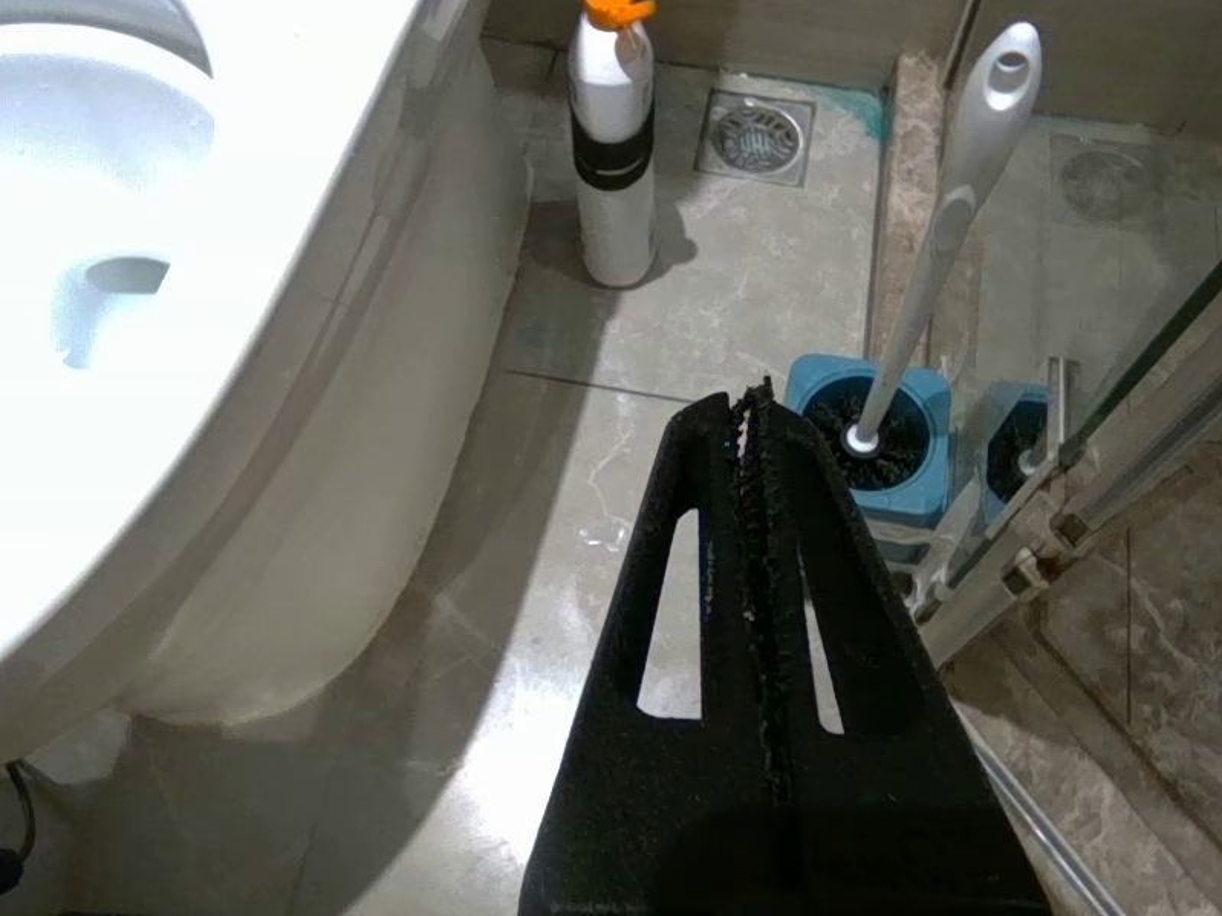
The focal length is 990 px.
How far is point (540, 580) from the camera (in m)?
0.73
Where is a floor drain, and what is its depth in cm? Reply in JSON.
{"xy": [754, 138], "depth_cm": 89.2}
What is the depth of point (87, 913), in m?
0.62
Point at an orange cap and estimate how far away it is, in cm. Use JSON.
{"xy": [611, 5], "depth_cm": 58.6}
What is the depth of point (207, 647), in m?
0.55
